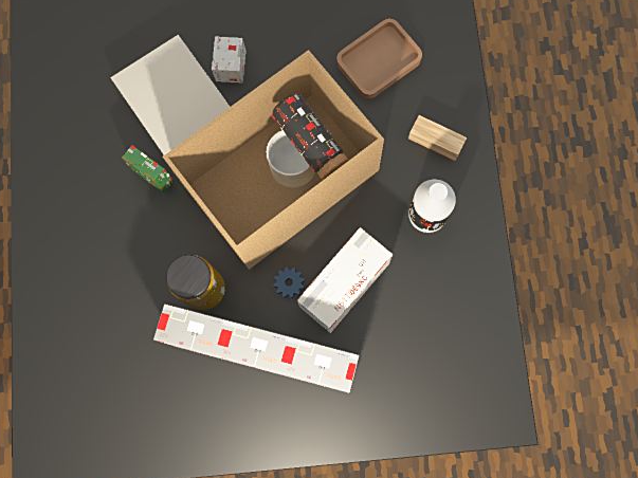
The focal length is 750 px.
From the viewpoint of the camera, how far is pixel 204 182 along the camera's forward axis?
1.38 m

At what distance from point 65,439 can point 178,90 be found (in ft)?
2.12

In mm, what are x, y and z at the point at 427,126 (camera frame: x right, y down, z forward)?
(198, -205, 1353)

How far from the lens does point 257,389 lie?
129.9 cm

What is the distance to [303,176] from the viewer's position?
4.319ft

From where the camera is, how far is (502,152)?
2.33 m

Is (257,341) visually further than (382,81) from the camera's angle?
No

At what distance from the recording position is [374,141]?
1243 millimetres

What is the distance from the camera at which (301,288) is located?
4.332 feet

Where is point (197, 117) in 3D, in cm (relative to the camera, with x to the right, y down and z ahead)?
(-22.0, -22.0, 135.6)

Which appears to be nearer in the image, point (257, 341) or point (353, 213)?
point (257, 341)

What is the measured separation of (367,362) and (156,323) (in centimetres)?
38.1

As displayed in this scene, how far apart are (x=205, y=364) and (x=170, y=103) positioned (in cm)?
47.6

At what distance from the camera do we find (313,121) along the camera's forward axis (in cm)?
125.0

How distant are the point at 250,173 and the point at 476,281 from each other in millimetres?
456

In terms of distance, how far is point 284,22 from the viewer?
4.733ft

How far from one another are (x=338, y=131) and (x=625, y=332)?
1.28 metres

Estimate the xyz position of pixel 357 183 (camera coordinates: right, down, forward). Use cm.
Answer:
(6.9, -10.0, 134.6)

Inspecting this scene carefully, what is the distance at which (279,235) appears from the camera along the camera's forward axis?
128.2cm

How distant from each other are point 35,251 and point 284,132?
50.1 centimetres
